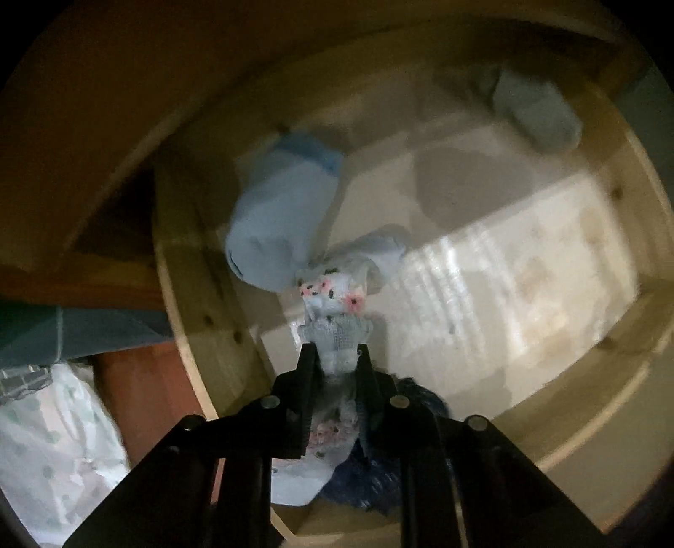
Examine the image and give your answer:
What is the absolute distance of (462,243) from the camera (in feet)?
0.486

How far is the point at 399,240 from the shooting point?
156 millimetres

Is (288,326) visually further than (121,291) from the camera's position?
Yes

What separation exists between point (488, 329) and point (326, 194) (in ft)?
0.428

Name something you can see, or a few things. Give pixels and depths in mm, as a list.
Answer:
- light-blue garment (279, 210): 134 mm
- open drawer (202, 295): 155 mm

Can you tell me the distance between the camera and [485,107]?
0.476ft

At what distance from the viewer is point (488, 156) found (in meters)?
0.146

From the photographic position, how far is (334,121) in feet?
0.558

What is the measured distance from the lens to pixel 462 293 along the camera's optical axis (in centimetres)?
14.6

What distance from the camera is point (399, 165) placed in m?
0.159

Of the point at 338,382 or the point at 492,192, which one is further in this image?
the point at 492,192

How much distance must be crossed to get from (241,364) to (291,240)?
0.292 feet

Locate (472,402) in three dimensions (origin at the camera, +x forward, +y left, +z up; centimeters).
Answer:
(13.9, -8.8, -7.6)

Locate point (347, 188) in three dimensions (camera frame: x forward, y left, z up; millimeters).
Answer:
(165, -8, 65)

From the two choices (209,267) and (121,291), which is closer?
(121,291)

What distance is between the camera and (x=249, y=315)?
171 mm

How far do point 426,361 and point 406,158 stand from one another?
13.5 centimetres

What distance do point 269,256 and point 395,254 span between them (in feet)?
0.228
